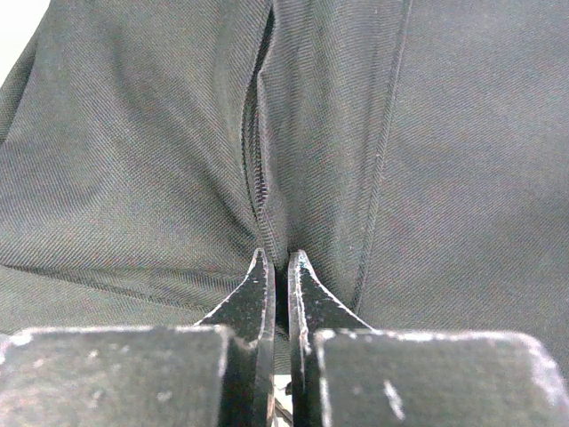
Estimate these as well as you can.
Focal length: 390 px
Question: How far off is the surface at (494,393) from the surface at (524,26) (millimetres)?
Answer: About 237 mm.

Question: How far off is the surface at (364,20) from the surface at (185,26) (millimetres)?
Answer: About 82 mm.

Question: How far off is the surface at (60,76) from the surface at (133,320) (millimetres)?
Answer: About 116 mm.

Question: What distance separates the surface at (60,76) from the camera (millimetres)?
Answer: About 177 mm.

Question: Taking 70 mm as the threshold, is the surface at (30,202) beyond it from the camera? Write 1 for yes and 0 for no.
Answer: 1

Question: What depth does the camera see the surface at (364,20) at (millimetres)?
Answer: About 177 mm.

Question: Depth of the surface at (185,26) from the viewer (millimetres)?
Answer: About 169 mm.

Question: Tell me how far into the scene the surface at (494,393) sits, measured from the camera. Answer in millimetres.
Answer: About 31 mm.

